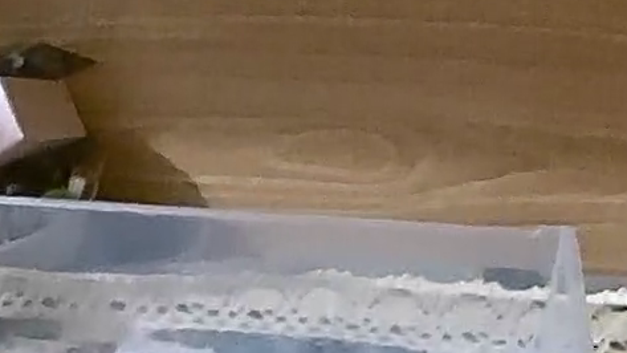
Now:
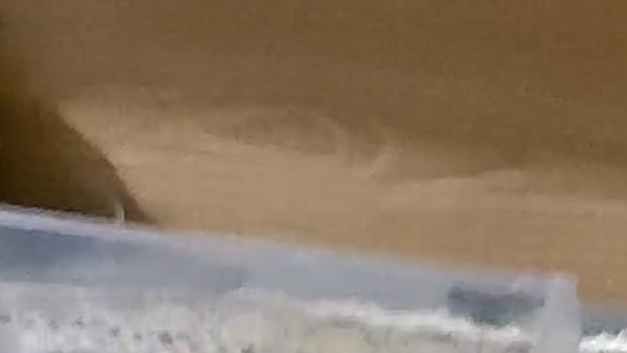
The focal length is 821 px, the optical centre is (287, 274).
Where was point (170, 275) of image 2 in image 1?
[263, 254]
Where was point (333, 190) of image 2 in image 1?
[382, 196]
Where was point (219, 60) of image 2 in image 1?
[285, 92]
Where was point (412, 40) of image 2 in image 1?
[441, 68]
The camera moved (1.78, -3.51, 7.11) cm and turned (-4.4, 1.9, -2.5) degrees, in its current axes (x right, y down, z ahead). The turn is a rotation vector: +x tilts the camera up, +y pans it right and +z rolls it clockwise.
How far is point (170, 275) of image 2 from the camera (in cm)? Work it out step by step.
Same point in image 1: (263, 254)
Lens distortion: small
Without the rotation = (263, 254) rotated by (4.4, -1.9, 2.5) degrees = (238, 189)
Shift in y = 189 - 275 = -86 px
Pixels from centre = 189 - 274 = -85 px
Depth = (focal length * move down - pixels from centre * move ahead) / shift = (821 * (-3.51) - (-85) * 7.11) / (-86) = (-2881.71 - (-604.35)) / (-86) = -2277.36 / (-86) = 26.5 cm
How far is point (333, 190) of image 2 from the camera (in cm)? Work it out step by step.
Same point in image 1: (382, 196)
Lens distortion: small
Without the rotation = (382, 196) rotated by (4.4, -1.9, 2.5) degrees = (360, 136)
Shift in y = 136 - 190 = -54 px
Pixels from centre = 136 - 274 = -138 px
Depth = (focal length * move down - pixels from centre * move ahead) / shift = (821 * (-3.51) - (-138) * 7.11) / (-54) = (-2881.71 - (-981.18)) / (-54) = -1900.53 / (-54) = 35.2 cm
